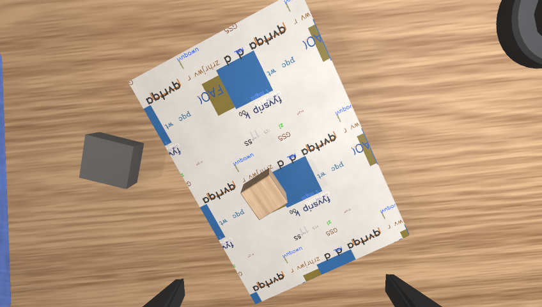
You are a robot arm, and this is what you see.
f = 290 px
What depth does the camera see the spot at (323, 196) at? In m, please.
Approximately 0.277 m
How far is the book @ (282, 127) from where the picture was taken? In m, please.
Approximately 0.265 m
the block @ (264, 194) further from lens than the spot at (23, 142)
(yes/no)
No
distance camera the spot at (372, 187)
In m, please.
Approximately 0.275 m
